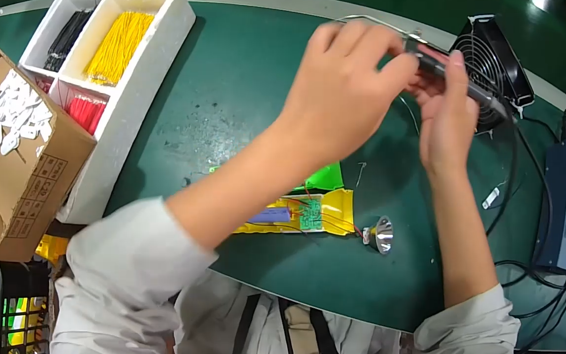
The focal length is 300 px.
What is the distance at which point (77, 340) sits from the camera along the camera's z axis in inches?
6.80

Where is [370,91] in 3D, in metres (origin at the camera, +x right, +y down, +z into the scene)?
(0.061, -0.056, 0.194)

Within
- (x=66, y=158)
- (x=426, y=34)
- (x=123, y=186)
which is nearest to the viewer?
(x=66, y=158)

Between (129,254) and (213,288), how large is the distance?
0.329 meters

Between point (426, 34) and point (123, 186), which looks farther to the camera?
point (123, 186)

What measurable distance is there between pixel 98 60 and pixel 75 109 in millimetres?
116

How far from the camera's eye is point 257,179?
0.226 meters

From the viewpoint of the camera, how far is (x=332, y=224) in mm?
344

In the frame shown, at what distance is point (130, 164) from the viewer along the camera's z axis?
1.314 feet

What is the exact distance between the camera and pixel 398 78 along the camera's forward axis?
195 millimetres

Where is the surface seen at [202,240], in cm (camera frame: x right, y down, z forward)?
(-6.4, 5.1, 23.2)

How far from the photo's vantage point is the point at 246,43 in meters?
0.412

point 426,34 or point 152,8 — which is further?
point 152,8

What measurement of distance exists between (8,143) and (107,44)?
0.784 feet

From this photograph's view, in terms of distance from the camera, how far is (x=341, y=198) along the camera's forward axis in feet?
1.190

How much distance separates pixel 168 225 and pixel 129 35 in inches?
13.80

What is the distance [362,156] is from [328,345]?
0.887ft

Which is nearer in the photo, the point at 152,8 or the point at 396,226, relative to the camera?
the point at 396,226

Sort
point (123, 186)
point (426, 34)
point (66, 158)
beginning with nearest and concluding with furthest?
point (66, 158), point (426, 34), point (123, 186)

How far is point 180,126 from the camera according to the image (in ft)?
1.331

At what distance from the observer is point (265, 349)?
389 millimetres

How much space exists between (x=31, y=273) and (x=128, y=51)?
0.392 m

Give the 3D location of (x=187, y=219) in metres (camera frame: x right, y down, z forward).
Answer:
(-0.073, 0.034, 0.225)
